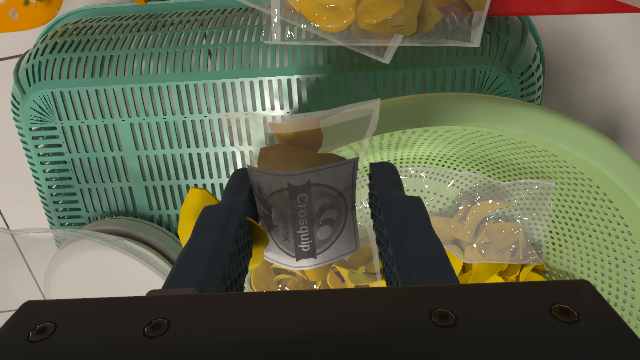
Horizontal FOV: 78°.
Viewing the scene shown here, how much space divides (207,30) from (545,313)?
324 millimetres

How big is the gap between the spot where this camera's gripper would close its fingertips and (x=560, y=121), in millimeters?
135

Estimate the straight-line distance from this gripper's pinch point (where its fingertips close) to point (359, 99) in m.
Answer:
0.157

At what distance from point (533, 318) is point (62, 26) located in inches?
16.93

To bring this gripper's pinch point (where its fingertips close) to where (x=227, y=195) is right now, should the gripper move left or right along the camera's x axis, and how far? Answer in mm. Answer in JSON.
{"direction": "left", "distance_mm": 31}

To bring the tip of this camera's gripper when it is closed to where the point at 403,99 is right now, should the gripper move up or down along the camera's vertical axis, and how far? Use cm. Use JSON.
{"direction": "up", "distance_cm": 4.4}

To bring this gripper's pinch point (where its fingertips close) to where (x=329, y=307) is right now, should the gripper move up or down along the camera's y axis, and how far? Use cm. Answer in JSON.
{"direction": "down", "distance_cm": 2.1}

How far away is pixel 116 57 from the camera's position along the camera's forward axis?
31.5 centimetres

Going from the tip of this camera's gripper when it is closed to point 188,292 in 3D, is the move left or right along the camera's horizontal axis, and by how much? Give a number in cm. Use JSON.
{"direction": "left", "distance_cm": 2.8}

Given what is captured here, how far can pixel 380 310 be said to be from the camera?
0.071m

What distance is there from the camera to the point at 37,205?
46.4 centimetres

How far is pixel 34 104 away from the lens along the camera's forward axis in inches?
12.48

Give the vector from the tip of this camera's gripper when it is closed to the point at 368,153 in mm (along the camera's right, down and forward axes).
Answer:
(37, -22, 120)

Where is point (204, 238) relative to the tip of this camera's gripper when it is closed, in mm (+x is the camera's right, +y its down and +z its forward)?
(-32, 15, -48)

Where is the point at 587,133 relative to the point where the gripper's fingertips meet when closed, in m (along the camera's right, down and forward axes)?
(0.140, -0.027, 0.040)

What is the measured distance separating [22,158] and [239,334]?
49.7 centimetres

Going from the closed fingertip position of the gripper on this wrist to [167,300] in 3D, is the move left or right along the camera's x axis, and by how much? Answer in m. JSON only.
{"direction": "left", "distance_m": 0.027}

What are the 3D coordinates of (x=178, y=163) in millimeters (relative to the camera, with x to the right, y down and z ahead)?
(-118, -14, 330)

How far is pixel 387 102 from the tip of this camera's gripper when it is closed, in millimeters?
70

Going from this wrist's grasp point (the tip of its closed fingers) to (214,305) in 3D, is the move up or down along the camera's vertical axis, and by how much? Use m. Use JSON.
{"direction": "down", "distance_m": 0.021}
